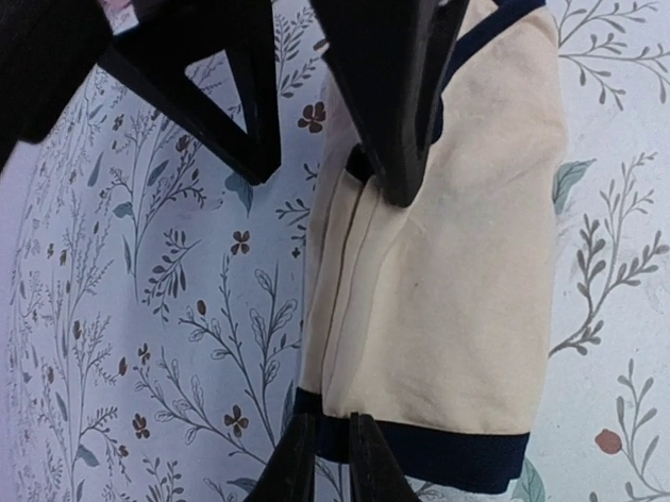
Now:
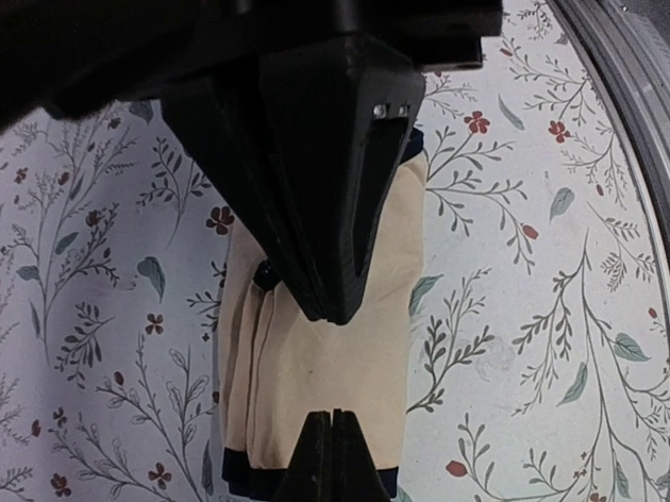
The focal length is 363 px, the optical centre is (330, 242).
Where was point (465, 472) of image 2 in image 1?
[619, 448]
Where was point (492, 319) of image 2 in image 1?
[665, 222]
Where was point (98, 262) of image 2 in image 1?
[186, 185]
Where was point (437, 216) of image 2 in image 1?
[579, 86]
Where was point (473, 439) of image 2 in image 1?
[637, 400]
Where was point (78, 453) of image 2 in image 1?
[158, 392]
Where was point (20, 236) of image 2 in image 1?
[117, 177]
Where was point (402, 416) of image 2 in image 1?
[543, 357]
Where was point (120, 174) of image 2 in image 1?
[209, 95]
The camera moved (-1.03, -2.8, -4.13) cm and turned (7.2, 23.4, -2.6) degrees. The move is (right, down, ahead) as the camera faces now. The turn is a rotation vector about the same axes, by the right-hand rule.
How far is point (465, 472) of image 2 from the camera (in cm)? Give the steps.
In image 1: (619, 448)
Lens distortion: too large to triangulate
Estimated depth ≈ 14.4 cm
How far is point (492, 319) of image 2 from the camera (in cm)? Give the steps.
In image 1: (665, 222)
Lens distortion: too large to triangulate
Estimated depth ≈ 16.9 cm
